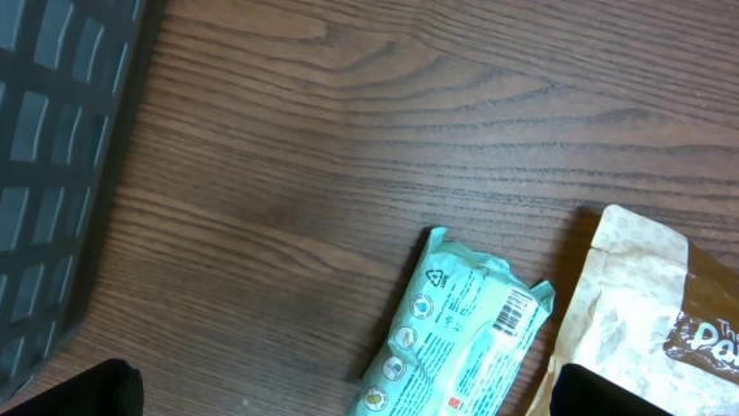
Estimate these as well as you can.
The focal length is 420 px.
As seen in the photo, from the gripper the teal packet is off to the right.
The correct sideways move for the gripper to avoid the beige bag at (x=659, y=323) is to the left.
